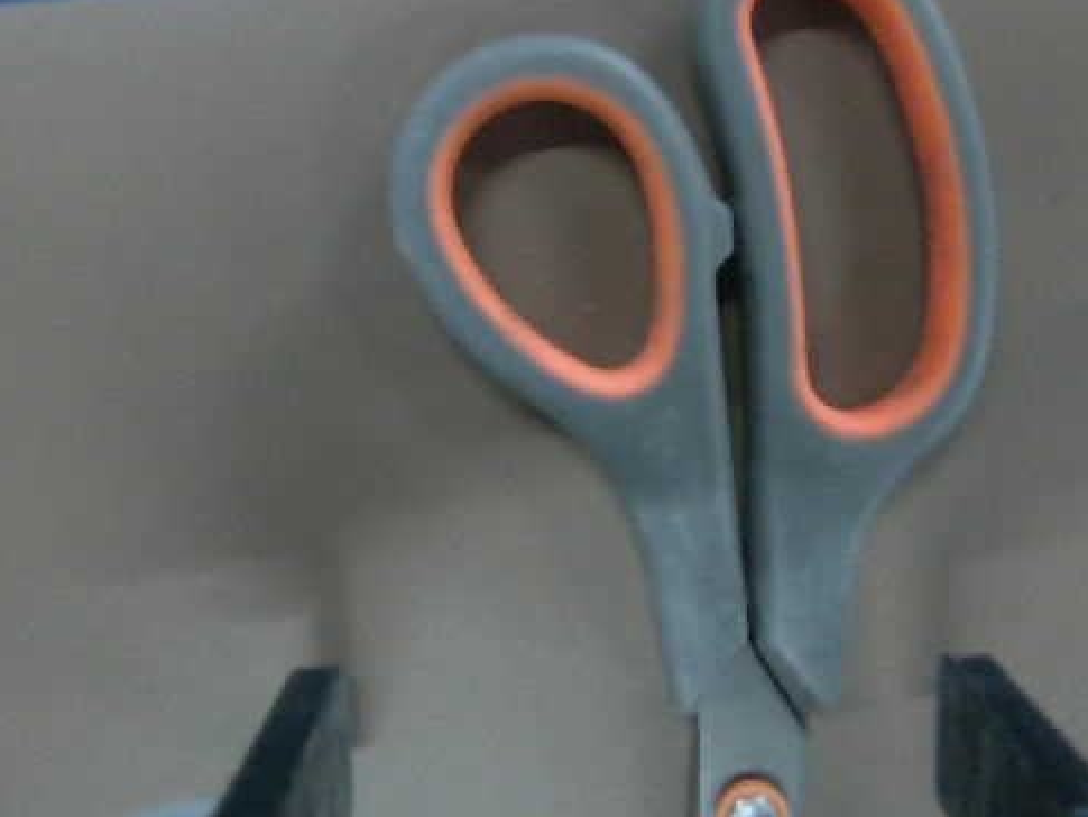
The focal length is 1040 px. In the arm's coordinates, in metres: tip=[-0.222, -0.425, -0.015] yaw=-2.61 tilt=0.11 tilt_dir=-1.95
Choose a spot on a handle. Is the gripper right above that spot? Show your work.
Handle: at (826, 463)
Spot straight below the gripper: (637, 696)
Gap right in the picture ≈ 0.025 m
Gap up in the picture ≈ 0.038 m
Picture right, in the arm's axes = (cos(yaw), sin(yaw)) = (cos(-2.61), sin(-2.61)) = (-0.862, -0.507)
Picture up, in the arm's axes = (-sin(yaw), cos(yaw)) = (0.507, -0.862)
Move = gap right × picture right + gap up × picture up = 0.025 × (-0.862, -0.507) + 0.038 × (0.507, -0.862) = (-0.002, -0.045) m
Target = tip + move = (-0.222, -0.425) + (-0.002, -0.045) = (-0.224, -0.470) m
Distance to move = √((-0.002)² + (-0.045)²) = 0.045 m
Lined up (within 0.02 m)? 0.045 ≥ 0.02, so no
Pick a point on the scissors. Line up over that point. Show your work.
Scissors: at (750, 564)
Spot straight below the gripper: (637, 696)
Gap right in the picture ≈ 0.015 m
Gap up in the picture ≈ 0.023 m
Picture right, in the arm's axes = (cos(yaw), sin(yaw)) = (cos(-2.61), sin(-2.61)) = (-0.862, -0.507)
Picture up, in the arm's axes = (-sin(yaw), cos(yaw)) = (0.507, -0.862)
Move = gap right × picture right + gap up × picture up = 0.015 × (-0.862, -0.507) + 0.023 × (0.507, -0.862) = (-0.001, -0.027) m
Target = tip + move = (-0.222, -0.425) + (-0.001, -0.027) = (-0.223, -0.452) m
Distance to move = √((-0.001)² + (-0.027)²) = 0.027 m
Lined up before the move (within 0.02 m)? 0.027 ≥ 0.02, so no
